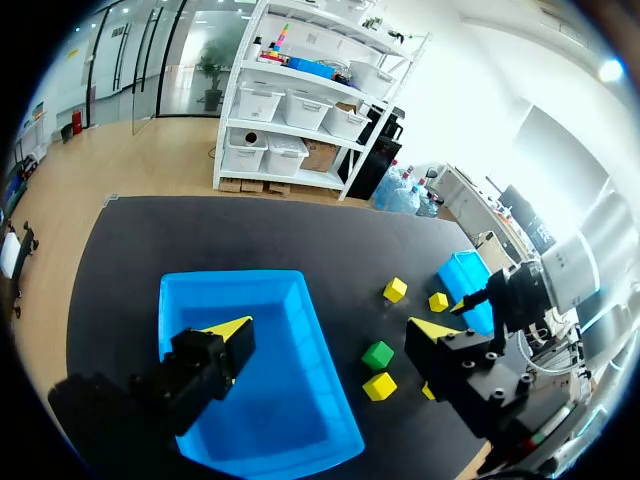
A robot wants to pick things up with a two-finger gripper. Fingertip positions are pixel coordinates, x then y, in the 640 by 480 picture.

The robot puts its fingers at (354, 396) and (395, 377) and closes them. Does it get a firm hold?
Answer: Yes

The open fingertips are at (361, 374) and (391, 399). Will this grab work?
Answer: Yes

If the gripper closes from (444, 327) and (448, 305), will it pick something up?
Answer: No

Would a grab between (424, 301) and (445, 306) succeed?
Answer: Yes

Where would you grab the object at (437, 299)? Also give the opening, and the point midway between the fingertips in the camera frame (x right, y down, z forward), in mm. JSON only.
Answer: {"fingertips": [[434, 291], [438, 319]], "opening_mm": 75, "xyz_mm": [235, 133, 407]}

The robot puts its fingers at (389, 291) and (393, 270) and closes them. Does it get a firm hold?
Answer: No

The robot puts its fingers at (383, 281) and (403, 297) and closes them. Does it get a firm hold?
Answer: Yes

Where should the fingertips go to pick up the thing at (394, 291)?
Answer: [[381, 285], [402, 299]]

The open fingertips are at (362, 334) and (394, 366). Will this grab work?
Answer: Yes

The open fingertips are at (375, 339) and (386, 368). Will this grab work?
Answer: Yes

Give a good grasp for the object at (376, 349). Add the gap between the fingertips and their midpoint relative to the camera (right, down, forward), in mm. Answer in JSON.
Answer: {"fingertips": [[362, 346], [386, 367]], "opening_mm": 54, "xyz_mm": [67, 169, 278]}

